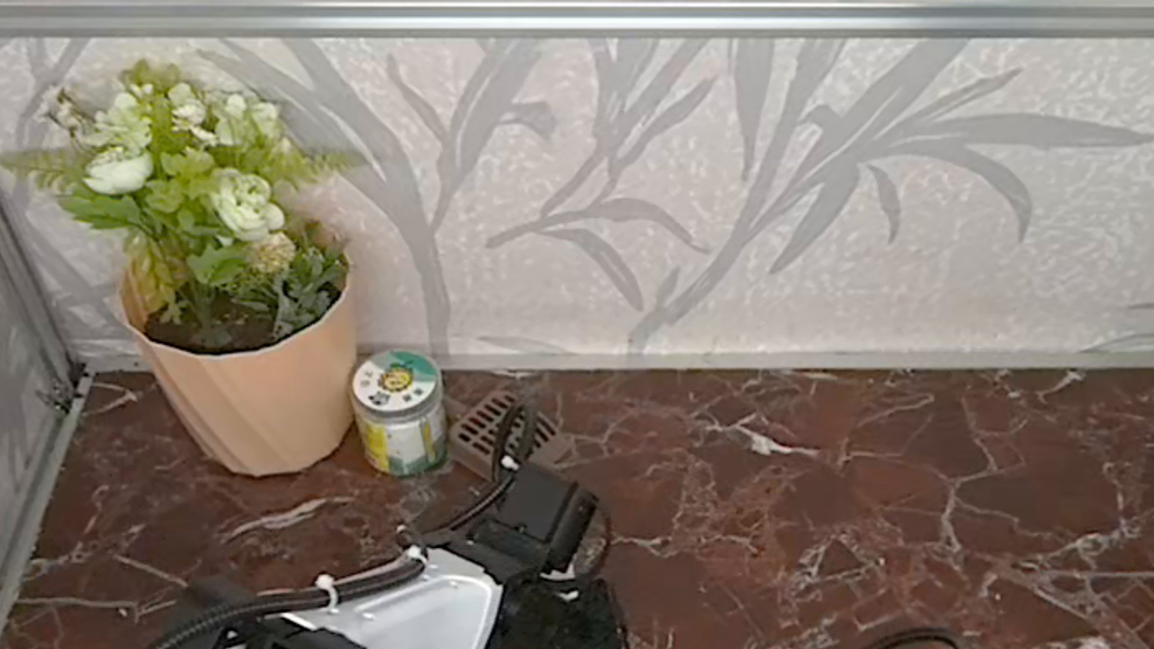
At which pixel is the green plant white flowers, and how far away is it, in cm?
(220, 250), 99.8 cm
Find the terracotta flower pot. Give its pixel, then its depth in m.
(279, 408), 1.044 m
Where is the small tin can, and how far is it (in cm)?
(402, 398), 109.4 cm
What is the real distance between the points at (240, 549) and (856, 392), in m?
0.61
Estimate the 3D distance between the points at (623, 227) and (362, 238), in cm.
24.8
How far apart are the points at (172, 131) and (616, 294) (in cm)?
45.2
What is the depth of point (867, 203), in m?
1.14
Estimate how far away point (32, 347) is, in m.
1.21
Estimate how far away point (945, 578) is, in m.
1.07
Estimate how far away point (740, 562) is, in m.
1.08
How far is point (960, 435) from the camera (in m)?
1.19
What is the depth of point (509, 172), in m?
1.10
